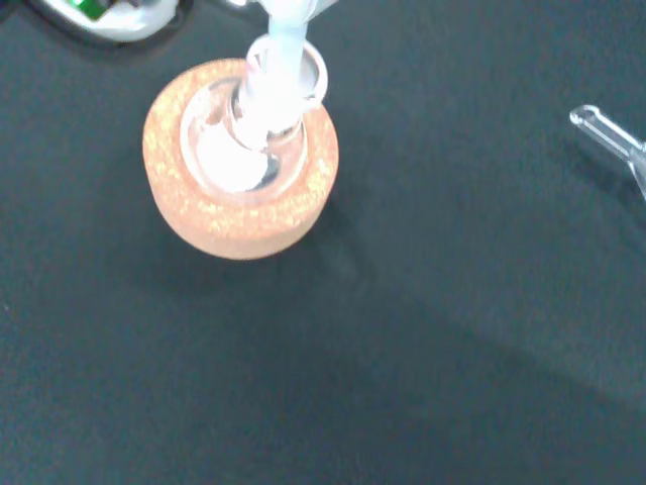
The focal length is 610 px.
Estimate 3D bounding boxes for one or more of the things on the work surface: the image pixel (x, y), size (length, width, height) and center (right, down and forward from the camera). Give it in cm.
- round cork stand: [221, 228]; [7.7, 7.2, 3.1]; [-3.6, -3.1, 25.9] cm

